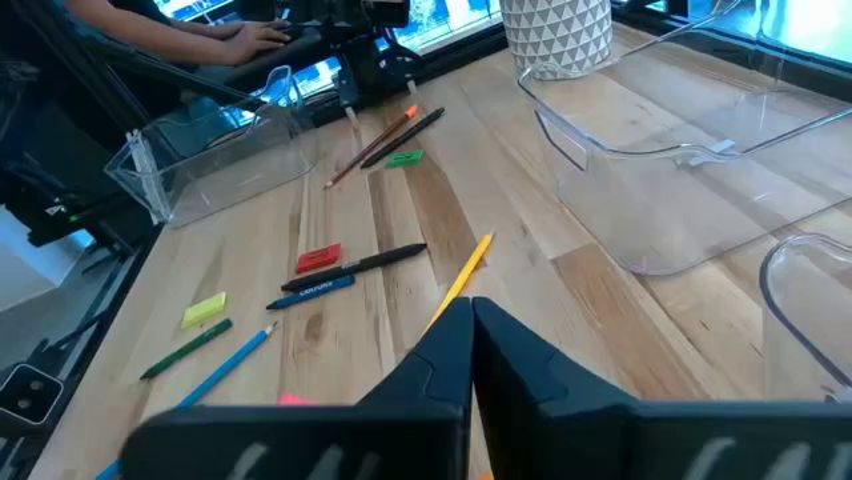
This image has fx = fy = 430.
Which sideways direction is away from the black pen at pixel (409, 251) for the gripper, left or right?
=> right
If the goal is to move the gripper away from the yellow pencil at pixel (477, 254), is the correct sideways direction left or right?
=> left
